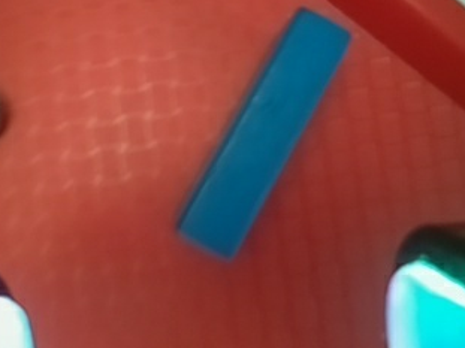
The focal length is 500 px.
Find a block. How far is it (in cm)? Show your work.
Position in the image: (265, 132)
Opposite edges: (202, 247), (327, 19)
Size in pixels = √((327 - 202)² + (247 - 19)²) = 260 px
Physical size ≈ 7.4 cm
Depth = focal length × physical size / size in pixels = 500 × 7.4 / 260 = 14.2 cm
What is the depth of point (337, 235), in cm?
14.6
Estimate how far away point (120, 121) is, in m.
0.14
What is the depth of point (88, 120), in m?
0.14
